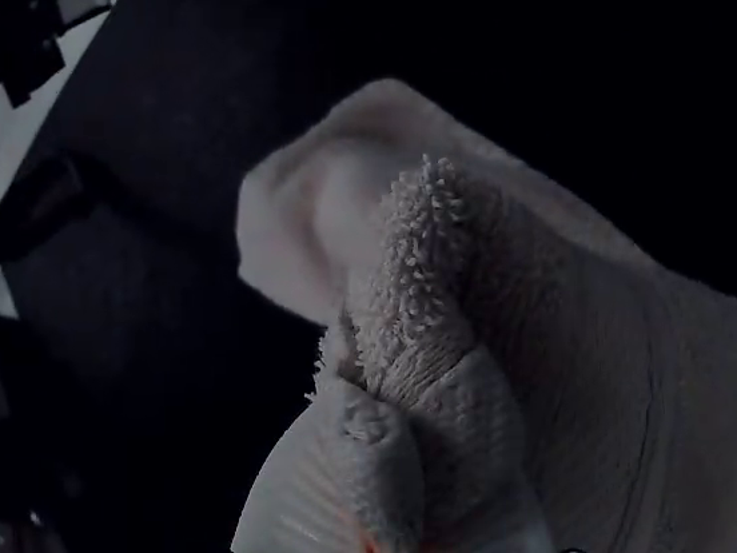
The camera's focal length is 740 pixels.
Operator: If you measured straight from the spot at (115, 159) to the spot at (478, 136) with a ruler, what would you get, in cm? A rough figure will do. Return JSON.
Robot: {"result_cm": 27}
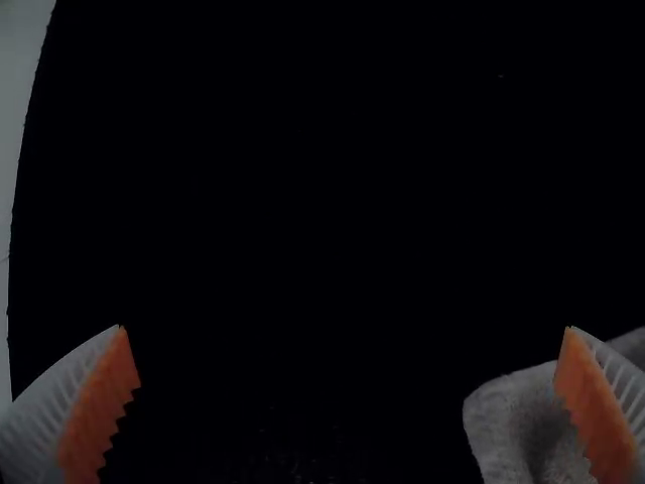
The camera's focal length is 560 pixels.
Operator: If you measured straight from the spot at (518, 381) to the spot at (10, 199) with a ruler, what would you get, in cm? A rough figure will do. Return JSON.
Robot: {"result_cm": 35}
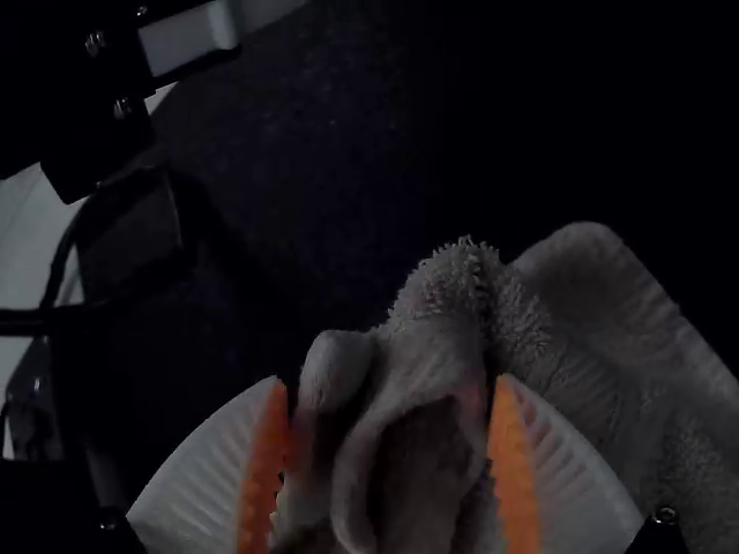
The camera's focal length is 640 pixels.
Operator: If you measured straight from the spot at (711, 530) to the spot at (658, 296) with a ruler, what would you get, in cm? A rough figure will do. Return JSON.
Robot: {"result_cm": 8}
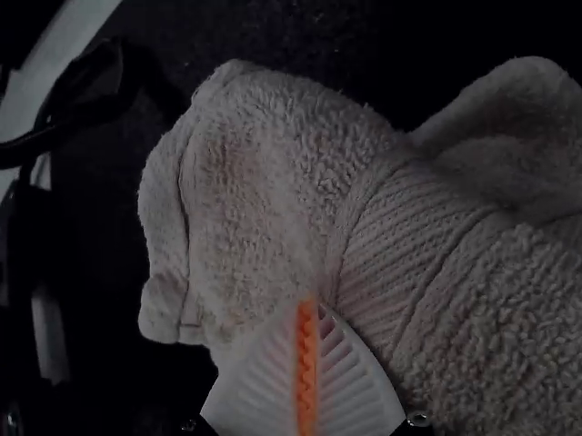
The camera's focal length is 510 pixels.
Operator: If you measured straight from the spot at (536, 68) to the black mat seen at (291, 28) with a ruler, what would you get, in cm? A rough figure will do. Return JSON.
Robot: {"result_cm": 13}
